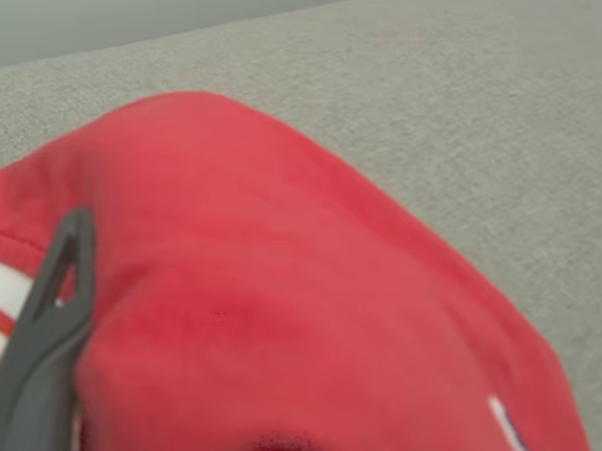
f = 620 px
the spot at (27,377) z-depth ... 0.065 m
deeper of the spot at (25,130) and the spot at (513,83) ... the spot at (513,83)
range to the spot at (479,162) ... 0.289 m
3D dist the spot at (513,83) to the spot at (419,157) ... 0.106 m
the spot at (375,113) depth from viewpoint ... 0.302 m
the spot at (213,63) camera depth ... 0.316 m
